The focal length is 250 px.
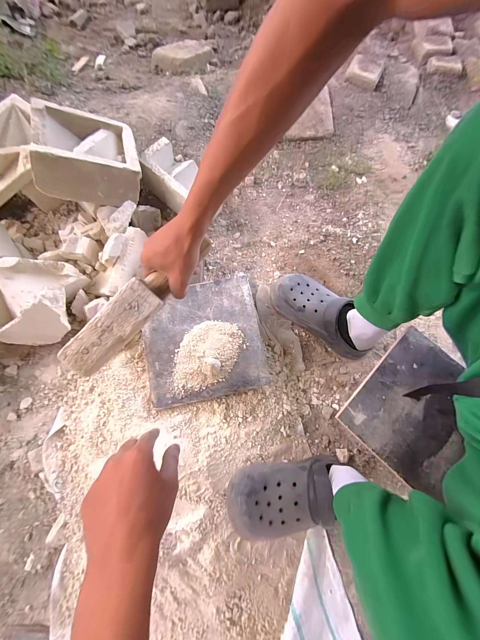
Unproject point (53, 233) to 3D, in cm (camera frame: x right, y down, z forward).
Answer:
(-48.9, -22.7, 65.7)

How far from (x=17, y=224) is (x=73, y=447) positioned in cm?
56.2

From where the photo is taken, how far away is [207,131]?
758mm

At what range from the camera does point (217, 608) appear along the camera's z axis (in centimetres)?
43.6

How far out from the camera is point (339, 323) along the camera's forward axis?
1.805ft

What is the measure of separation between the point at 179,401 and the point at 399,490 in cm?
50.9

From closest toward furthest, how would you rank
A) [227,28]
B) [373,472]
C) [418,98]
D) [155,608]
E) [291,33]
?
[291,33], [155,608], [373,472], [418,98], [227,28]

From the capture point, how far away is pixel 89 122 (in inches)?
22.65

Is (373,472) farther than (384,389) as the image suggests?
Yes

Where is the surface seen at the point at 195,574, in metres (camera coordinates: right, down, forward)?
(-0.077, 0.439, 0.432)

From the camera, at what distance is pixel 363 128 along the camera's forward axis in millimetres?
750

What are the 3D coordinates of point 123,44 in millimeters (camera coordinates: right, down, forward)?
(-504, -1190, 1081)

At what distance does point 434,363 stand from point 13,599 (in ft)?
2.96

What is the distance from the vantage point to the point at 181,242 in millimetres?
314

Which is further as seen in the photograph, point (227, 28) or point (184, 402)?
point (227, 28)

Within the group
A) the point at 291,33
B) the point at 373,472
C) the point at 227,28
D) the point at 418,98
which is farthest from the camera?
the point at 227,28

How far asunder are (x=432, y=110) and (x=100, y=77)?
119.8 centimetres

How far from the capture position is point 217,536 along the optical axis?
44.4 centimetres

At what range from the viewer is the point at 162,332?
1.730 ft

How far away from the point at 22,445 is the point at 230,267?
58.8 cm

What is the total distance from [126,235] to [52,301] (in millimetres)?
205

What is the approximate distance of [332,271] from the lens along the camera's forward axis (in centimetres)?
65.4

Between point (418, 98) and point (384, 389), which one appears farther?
point (418, 98)
